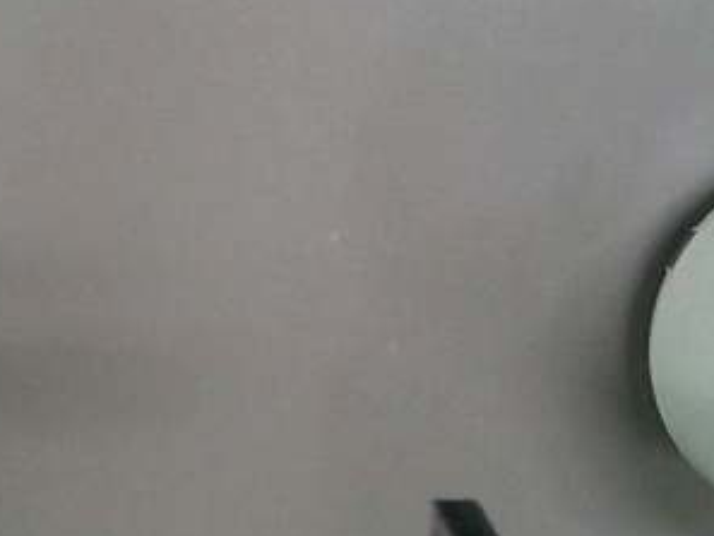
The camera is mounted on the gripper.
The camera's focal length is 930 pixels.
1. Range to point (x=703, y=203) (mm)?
644 millimeters
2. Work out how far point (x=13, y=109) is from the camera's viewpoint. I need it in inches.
21.4 inches
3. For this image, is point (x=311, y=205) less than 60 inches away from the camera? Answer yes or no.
Yes
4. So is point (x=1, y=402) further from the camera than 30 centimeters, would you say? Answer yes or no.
Yes
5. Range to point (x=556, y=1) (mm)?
588 millimeters
